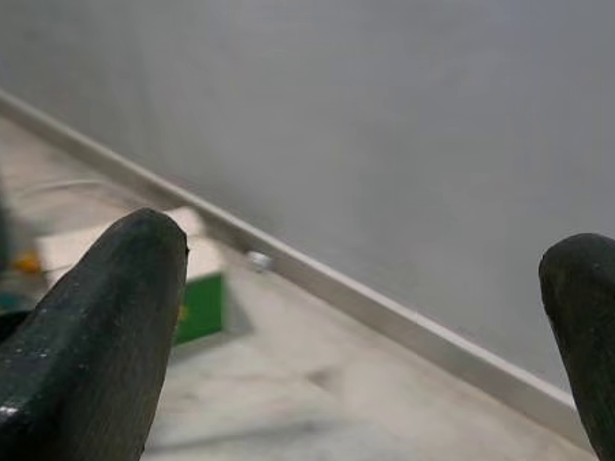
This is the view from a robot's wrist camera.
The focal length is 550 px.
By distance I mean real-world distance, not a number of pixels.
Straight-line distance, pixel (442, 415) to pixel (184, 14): 83.4cm.
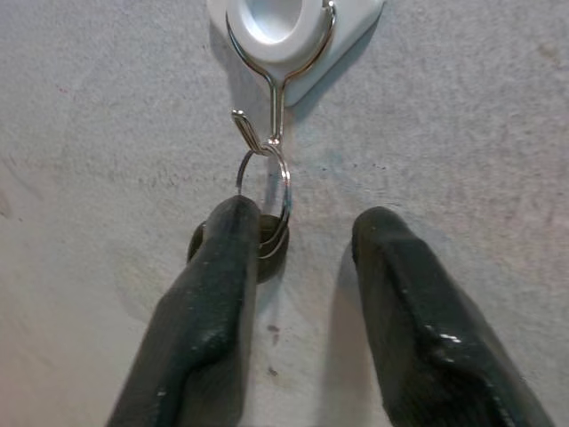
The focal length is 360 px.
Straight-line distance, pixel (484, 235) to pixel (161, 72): 11.9cm.
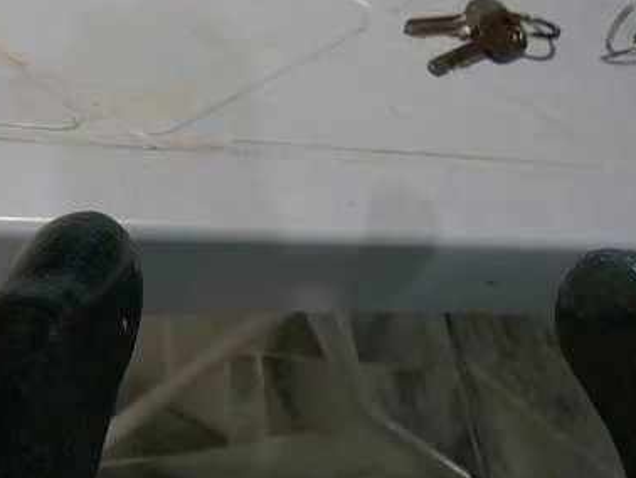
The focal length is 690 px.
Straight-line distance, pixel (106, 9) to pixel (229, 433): 74.4cm.
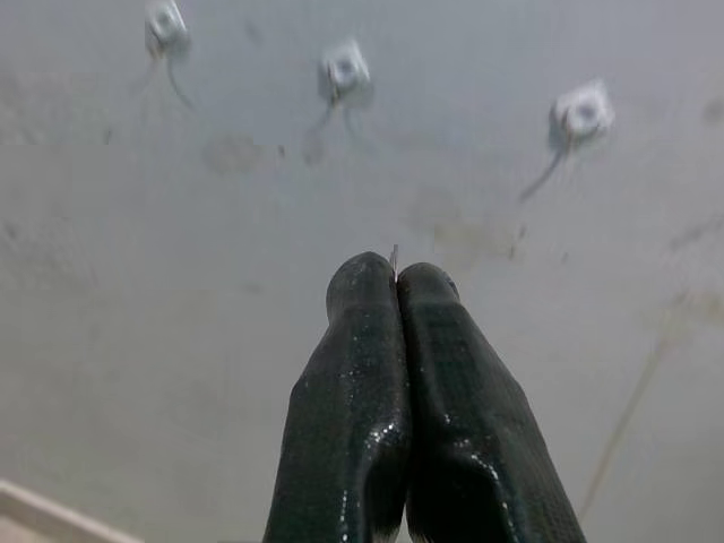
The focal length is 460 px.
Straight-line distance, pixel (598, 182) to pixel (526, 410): 45.3cm.
